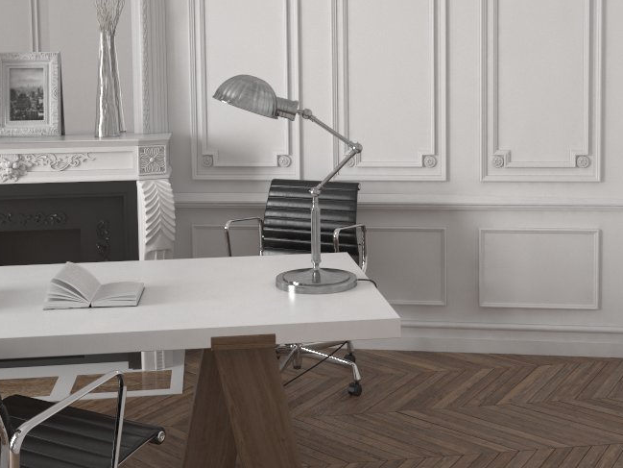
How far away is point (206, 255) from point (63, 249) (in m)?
0.75

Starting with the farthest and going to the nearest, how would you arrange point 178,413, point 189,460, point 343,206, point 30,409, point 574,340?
1. point 574,340
2. point 343,206
3. point 178,413
4. point 189,460
5. point 30,409

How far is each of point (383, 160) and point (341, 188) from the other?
0.41 metres

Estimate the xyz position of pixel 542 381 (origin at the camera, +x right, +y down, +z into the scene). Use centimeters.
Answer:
(108, 68, 408)

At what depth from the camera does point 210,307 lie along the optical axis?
8.54 feet

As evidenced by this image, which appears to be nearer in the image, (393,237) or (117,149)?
(117,149)

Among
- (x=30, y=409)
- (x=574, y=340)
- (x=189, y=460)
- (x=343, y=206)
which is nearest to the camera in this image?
(x=30, y=409)

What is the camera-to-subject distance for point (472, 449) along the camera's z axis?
3381 mm

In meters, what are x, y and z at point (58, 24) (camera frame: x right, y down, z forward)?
(-1.31, -1.08, 4.30)

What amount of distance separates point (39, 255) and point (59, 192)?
1.84ft

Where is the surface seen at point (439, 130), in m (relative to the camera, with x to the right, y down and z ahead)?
(0.65, -0.53, 4.31)

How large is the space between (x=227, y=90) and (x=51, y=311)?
85cm

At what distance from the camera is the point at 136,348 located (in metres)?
2.39

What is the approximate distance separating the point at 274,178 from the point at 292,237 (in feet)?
1.44

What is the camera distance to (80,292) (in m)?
2.60

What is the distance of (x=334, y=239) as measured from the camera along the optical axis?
3735 mm

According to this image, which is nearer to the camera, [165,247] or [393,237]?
[165,247]

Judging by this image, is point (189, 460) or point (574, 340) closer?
point (189, 460)

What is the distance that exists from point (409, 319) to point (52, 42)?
2.35 m

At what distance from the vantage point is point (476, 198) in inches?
171

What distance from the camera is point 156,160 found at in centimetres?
414

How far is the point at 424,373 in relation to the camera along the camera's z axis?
13.8ft

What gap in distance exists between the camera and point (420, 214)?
14.4ft
